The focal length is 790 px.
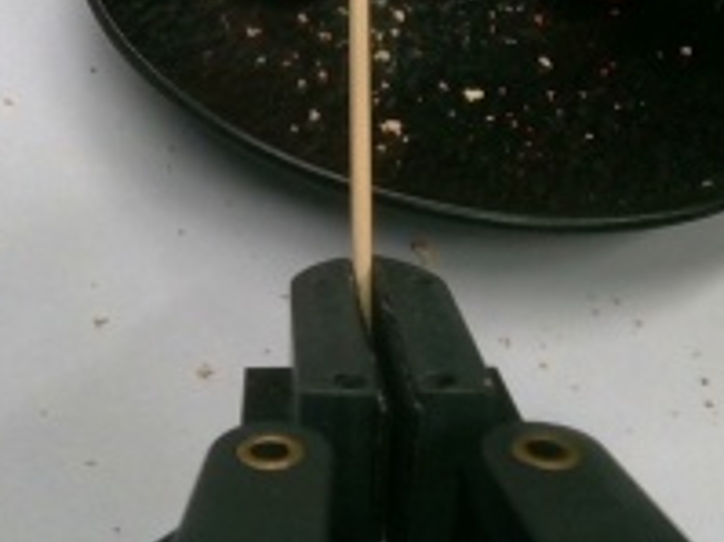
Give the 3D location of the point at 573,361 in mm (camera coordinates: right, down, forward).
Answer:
(43, 19, 170)

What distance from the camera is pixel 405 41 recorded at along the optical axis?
8.28 inches

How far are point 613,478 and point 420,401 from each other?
0.059 ft

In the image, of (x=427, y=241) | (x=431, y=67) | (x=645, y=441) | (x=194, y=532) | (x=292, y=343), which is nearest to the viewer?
(x=194, y=532)

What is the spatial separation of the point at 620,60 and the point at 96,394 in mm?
161

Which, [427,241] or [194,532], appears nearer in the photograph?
[194,532]

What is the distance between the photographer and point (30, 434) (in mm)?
139

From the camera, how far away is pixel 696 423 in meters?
0.166

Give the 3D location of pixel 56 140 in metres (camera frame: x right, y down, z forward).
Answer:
(-0.073, -0.031, 0.182)

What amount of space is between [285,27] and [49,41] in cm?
6.3

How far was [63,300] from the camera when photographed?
15.7 cm

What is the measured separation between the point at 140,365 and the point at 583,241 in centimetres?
10.6

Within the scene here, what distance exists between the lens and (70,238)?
16.7 centimetres

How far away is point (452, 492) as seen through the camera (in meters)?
0.079

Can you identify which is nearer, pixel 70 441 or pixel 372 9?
pixel 70 441

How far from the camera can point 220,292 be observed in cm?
16.5

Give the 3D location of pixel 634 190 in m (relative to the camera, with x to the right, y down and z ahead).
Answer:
(0.057, -0.017, 0.174)

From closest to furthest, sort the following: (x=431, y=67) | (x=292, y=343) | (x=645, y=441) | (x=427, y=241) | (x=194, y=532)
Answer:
(x=194, y=532) < (x=292, y=343) < (x=645, y=441) < (x=427, y=241) < (x=431, y=67)

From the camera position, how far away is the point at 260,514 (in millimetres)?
63

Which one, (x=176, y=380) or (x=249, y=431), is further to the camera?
(x=176, y=380)

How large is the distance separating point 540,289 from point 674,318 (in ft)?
0.099

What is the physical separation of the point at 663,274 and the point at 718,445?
0.042 meters

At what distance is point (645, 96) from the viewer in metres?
0.209
